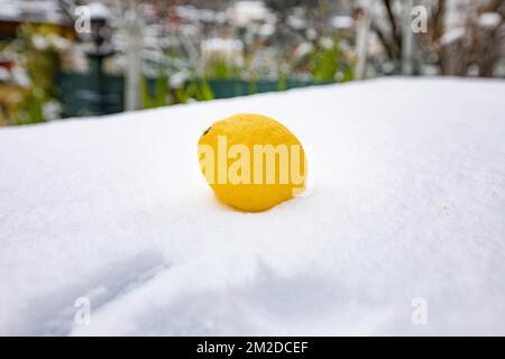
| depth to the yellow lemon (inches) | 16 |
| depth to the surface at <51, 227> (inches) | 16 |
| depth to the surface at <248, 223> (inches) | 16 |
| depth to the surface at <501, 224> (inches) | 16 |
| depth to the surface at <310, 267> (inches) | 15 |
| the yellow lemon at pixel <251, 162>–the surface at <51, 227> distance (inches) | 6 |
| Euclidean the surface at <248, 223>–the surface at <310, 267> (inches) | 2 |
